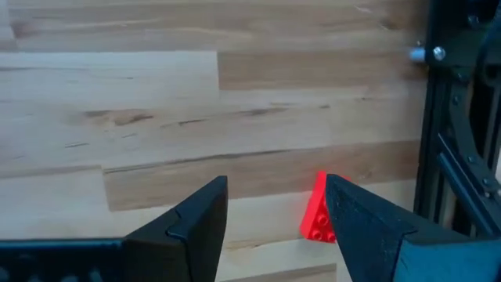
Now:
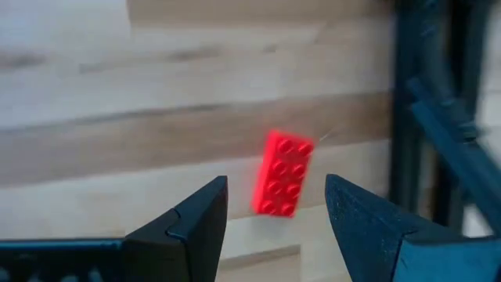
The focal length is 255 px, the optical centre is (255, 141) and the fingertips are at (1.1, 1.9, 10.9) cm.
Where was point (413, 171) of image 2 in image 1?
[436, 207]
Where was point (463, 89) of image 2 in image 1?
[484, 152]
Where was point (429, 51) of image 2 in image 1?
[454, 114]
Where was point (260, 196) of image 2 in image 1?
[311, 225]
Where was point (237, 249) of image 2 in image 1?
[284, 265]
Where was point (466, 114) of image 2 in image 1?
[487, 171]
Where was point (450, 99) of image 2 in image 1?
[473, 156]
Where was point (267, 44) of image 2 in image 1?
[322, 102]
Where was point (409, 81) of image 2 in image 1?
[437, 136]
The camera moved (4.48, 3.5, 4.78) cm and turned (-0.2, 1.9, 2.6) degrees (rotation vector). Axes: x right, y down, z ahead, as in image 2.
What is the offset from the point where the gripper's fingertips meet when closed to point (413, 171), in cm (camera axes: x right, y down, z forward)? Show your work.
Same point in image 1: (436, 207)
Lens distortion: small
With the camera's turn undone = (436, 207) rotated by (0.2, -1.9, -2.6) degrees = (426, 197)
Parallax in y = 197 - 171 = 26 px
Pixels from centre = 197 - 141 = 56 px
Depth = (focal length · move down - pixels from centre · move ahead) / parallax = (255 · 3.5 - 56 · 4.78) / 26 = (892.5 - 267.68) / 26 = 624.82 / 26 = 24.0 cm
Right of the camera = (x - centre x) · depth / focal length = (413 - 255) · 24.0 / 255 = 14.9 cm
Down from the camera = (y - centre y) · depth / focal length = (171 - 141) · 24.0 / 255 = 2.8 cm
From the fingertips = (right, down, depth) - fingertips = (14.9, 2.8, 24.0) - (1.1, 1.9, 10.9) = (13.8, 0.9, 13.1) cm
Between the fingers? no
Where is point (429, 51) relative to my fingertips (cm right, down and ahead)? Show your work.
Same point in image 1: (454, 114)
Lens distortion: small
With the camera's turn undone = (454, 114) rotated by (0.2, -1.9, -2.6) degrees = (439, 105)
Parallax in y = 105 - 51 = 54 px
Pixels from centre = 105 - 141 = -36 px
Depth = (focal length · move down - pixels from centre · move ahead) / parallax = (255 · 3.5 - (-36) · 4.78) / 54 = (892.5 - (-172.08)) / 54 = 1064.58 / 54 = 19.7 cm
Right of the camera ≈ 13.6 cm
Down from the camera ≈ -7.0 cm
From the fingertips = (right, down, depth) - fingertips = (13.6, -7.0, 19.7) - (1.1, 1.9, 10.9) = (12.5, -8.9, 8.8) cm
Between the fingers? no
